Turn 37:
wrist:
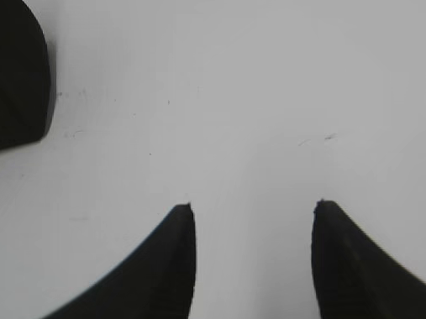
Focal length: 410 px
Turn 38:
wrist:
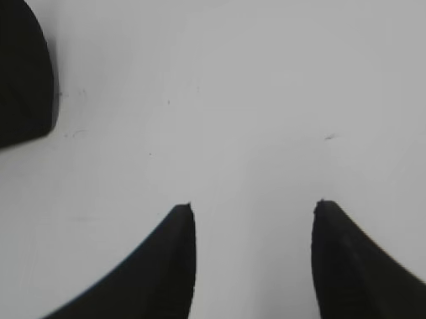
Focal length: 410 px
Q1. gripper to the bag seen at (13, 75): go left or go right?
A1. Left.

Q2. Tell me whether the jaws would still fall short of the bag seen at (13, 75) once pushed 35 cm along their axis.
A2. No.

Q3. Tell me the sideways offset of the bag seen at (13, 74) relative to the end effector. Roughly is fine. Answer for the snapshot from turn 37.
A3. 20 cm left.

